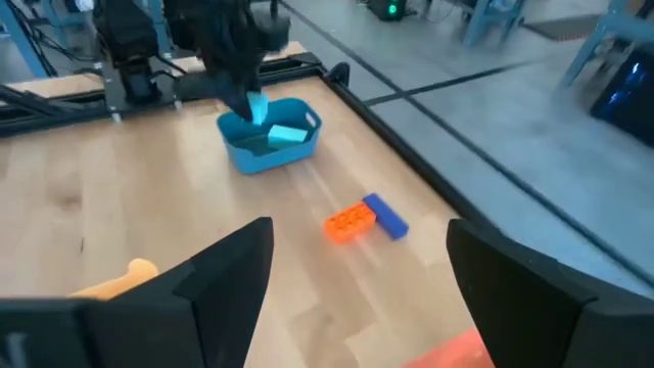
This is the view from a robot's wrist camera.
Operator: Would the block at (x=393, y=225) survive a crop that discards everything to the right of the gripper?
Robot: No.
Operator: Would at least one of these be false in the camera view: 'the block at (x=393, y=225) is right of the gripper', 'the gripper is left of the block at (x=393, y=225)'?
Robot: No.
